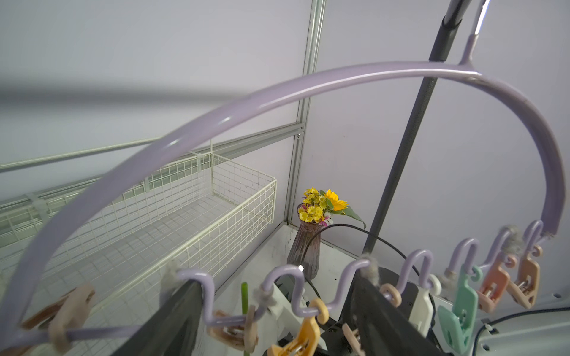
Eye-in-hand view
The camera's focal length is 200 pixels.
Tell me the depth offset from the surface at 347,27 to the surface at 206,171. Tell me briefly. Looks like -18 cm.
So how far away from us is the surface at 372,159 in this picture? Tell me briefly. I'd estimate 66 cm.
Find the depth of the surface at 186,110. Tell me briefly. 34 cm.
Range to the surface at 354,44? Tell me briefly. It's 59 cm away.
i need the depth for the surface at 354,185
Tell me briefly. Roughly 72 cm from the viewpoint.
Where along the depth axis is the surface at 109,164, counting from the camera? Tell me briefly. Somewhere near 26 cm.
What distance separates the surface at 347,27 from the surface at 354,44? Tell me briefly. About 5 cm.
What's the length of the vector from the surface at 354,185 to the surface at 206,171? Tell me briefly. Just about 52 cm.
